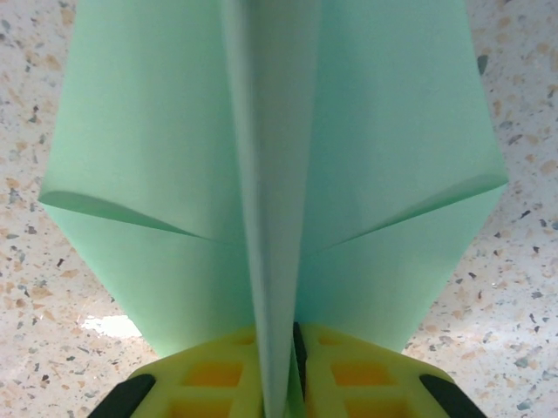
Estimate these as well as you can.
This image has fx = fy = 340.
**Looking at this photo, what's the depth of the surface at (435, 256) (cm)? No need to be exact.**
9

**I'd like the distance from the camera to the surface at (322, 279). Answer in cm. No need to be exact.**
9

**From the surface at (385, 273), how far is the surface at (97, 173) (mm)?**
74

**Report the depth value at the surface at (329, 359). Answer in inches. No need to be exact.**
3

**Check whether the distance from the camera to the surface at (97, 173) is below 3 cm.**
no

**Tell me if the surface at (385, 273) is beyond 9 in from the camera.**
no

